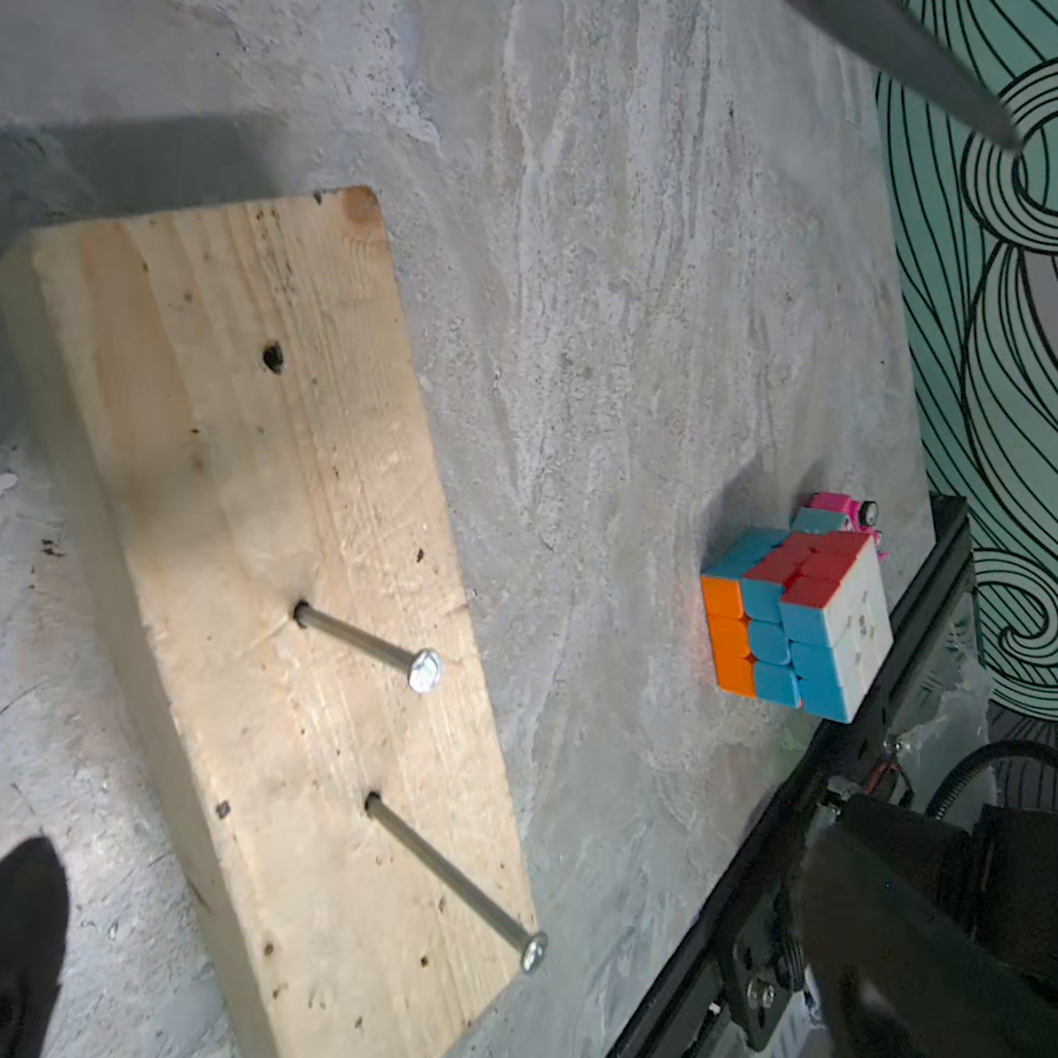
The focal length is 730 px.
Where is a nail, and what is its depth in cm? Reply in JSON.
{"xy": [477, 899], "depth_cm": 16.3}
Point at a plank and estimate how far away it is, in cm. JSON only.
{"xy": [246, 463], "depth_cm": 14.8}
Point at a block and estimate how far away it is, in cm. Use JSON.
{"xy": [772, 679], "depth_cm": 31.4}
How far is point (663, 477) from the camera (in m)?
0.31
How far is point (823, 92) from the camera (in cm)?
40.1
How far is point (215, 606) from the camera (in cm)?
14.4
